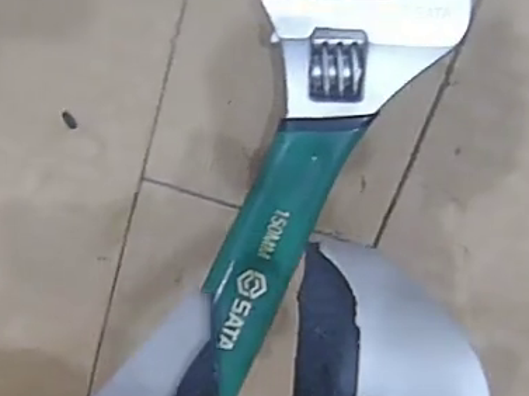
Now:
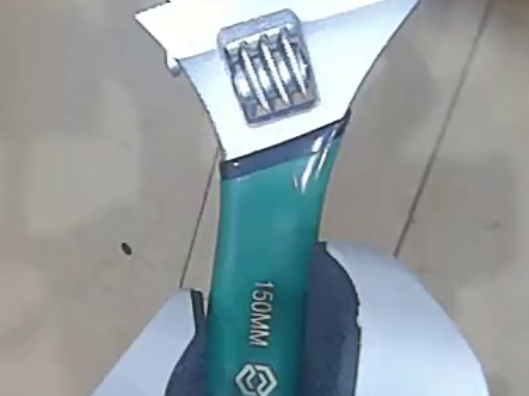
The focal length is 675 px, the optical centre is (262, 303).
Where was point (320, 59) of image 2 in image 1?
moved
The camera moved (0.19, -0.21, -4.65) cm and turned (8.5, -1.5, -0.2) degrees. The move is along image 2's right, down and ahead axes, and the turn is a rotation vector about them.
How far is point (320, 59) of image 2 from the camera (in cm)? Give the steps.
Match in image 1: it moved, so can't triangulate
Estimated depth ~ 9.8 cm
